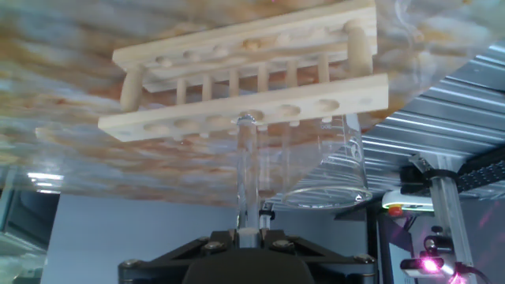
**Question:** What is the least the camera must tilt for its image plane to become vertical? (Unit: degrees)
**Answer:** 23

